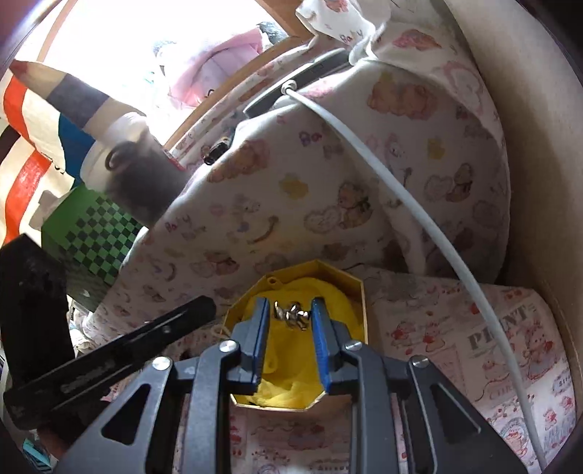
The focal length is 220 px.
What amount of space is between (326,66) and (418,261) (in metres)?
0.166

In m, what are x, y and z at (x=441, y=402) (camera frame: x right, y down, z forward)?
(0.052, 0.053, 0.049)

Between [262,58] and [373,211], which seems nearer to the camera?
[373,211]

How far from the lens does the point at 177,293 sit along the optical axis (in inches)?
9.83

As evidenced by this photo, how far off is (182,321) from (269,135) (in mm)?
128

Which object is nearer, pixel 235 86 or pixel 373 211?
pixel 373 211

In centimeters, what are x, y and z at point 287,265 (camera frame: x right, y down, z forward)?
(-0.2, 1.9, 21.0)

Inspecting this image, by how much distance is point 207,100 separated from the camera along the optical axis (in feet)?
0.794

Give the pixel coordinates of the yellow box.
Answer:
(359,292)

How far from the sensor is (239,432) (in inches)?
5.77

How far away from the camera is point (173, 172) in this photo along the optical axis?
19.5cm

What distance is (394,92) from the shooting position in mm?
97

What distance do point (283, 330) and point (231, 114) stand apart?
22.5 centimetres

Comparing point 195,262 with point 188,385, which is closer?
point 188,385

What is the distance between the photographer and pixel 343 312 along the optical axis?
0.508ft

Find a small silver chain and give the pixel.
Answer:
[290, 314]

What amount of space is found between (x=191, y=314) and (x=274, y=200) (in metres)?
0.096

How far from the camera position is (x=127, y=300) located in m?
0.278

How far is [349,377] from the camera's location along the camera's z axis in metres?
0.068
